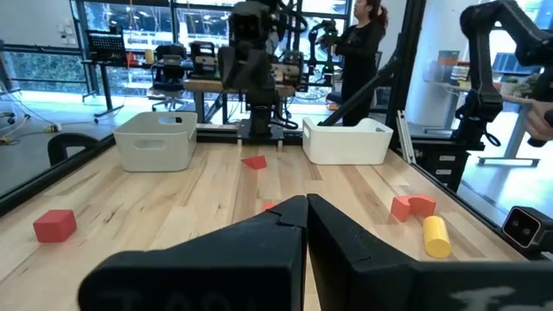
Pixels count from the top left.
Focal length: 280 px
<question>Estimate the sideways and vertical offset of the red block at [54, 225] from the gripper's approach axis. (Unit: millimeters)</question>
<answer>You'd move 293 mm to the left and 143 mm down.</answer>
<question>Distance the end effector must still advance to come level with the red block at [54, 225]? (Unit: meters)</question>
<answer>Approx. 0.200 m.</answer>
